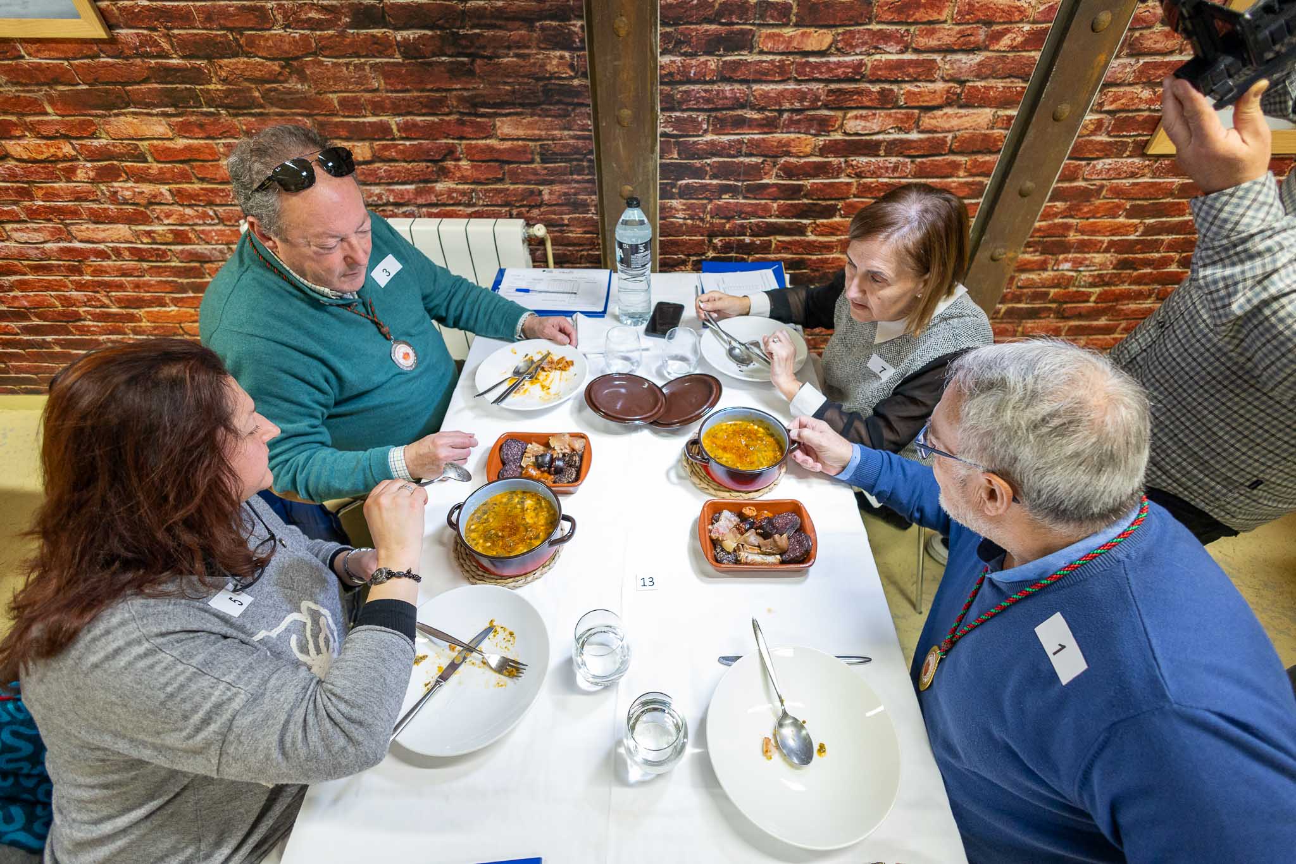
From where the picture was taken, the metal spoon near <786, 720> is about 85.3 cm away.
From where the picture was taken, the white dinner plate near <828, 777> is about 82.2 cm away.
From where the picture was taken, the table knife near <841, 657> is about 93.3 cm away.
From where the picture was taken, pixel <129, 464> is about 74.8 cm away.
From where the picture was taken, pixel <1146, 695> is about 68.2 cm away.
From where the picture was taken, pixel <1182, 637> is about 70.5 cm away.
